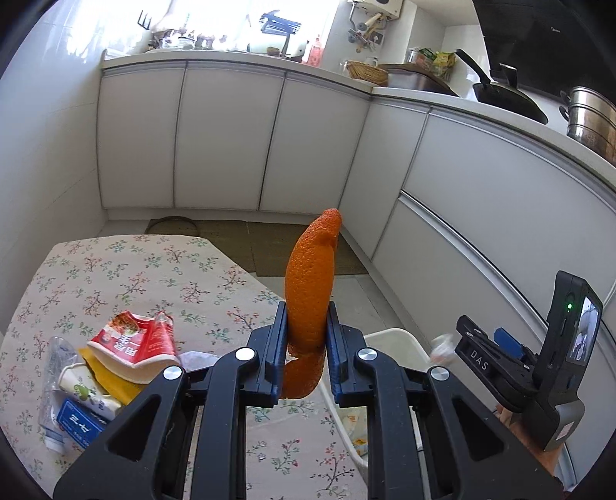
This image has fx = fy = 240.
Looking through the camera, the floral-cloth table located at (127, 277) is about three hundred fifty-eight millimetres away.
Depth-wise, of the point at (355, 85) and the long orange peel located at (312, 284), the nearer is the long orange peel located at (312, 284).
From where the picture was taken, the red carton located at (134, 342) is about two hundred thirty-eight millimetres away.
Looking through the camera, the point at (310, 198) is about one thousand one hundred forty-one millimetres away.
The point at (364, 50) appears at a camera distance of one thousand one hundred fifty-two millimetres.
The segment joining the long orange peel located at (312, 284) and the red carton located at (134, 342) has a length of two hundred eighty-eight millimetres.
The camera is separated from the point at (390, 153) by eight hundred twenty-four millimetres.
